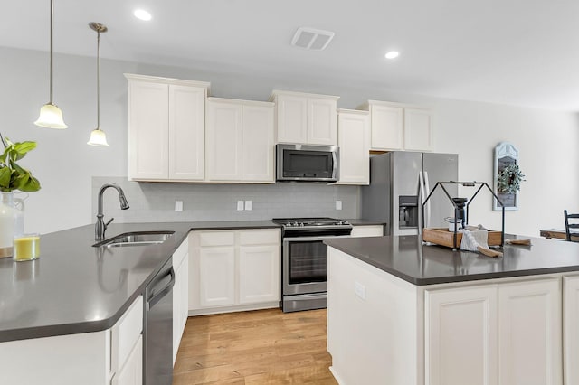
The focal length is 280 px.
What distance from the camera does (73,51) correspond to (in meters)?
3.08

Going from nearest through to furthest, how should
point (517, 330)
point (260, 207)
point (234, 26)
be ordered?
1. point (517, 330)
2. point (234, 26)
3. point (260, 207)

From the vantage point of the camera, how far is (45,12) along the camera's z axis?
94.2 inches

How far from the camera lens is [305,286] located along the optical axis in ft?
10.3

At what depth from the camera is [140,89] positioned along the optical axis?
2.97 meters

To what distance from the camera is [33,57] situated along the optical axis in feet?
9.98

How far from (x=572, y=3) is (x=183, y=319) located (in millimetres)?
4109

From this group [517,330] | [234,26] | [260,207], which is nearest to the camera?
[517,330]

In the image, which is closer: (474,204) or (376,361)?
(376,361)

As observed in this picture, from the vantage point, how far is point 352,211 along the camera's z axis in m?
4.04

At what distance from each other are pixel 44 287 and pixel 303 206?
3064 mm

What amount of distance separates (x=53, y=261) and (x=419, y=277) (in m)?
1.62

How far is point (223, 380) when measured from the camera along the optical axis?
194 centimetres

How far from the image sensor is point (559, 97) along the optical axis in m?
4.42

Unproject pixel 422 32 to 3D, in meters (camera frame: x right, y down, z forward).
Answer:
(1.27, -1.52, 2.67)

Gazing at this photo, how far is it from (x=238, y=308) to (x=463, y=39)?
3637mm

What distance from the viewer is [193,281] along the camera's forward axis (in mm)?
2891

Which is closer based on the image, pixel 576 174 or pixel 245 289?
pixel 245 289

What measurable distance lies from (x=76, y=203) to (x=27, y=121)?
39.6 inches

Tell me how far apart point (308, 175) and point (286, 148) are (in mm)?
420

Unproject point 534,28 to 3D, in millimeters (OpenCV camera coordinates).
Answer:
(2267, -1521, 2594)

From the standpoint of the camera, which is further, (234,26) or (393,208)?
(393,208)

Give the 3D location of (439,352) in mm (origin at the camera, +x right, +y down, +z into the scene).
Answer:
(607, 648, 1136)
